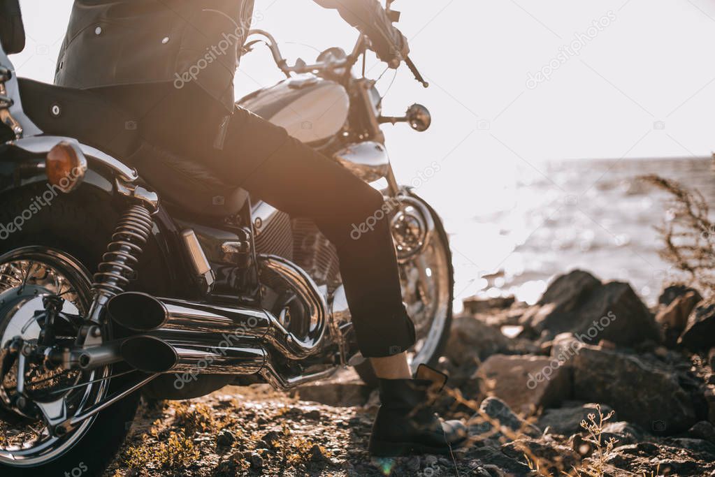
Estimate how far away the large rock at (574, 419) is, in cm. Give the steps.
Opposite edges: (538, 421), (613, 410)
Physical size ≈ 40.4 cm
Size in pixels = √((613 - 538)² + (421 - 410)²) = 76 px
Focal length ≈ 630 px
Distance from the camera = focal length × physical size / size in pixels = 630 × 40.4 / 76 = 334.9 cm
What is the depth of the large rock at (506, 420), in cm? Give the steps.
Opposite edges: (468, 429), (540, 430)
Physical size ≈ 35.4 cm
Size in pixels = √((540 - 468)² + (430 - 429)²) = 72 px
Distance from the camera = focal length × physical size / size in pixels = 630 × 35.4 / 72 = 309.8 cm
